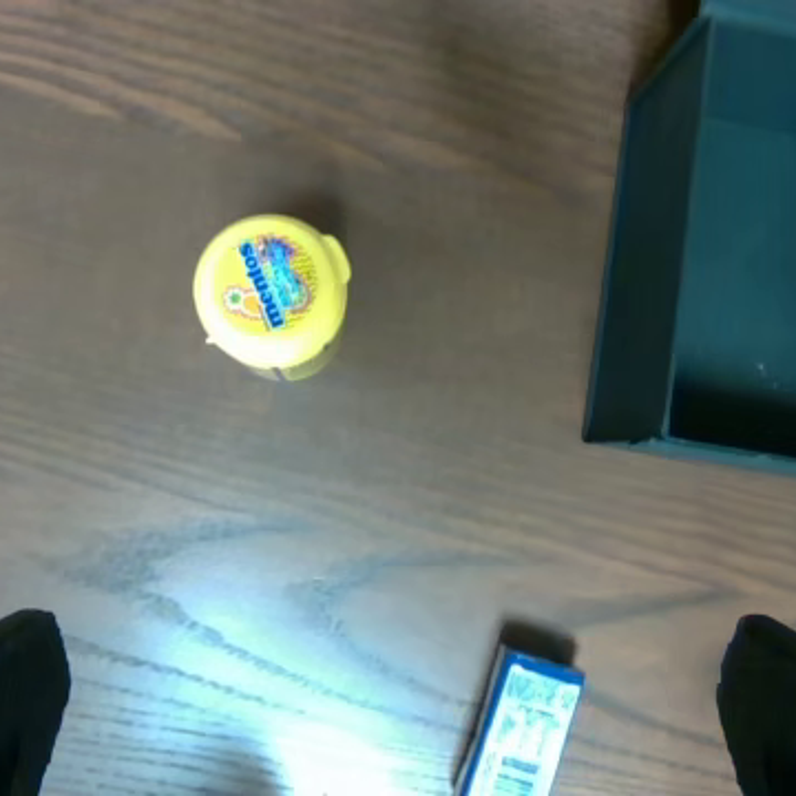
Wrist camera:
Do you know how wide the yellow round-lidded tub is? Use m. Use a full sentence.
The yellow round-lidded tub is approximately 0.055 m in width.
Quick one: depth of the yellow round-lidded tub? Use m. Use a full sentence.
In camera coordinates, the yellow round-lidded tub has a depth of 0.260 m.
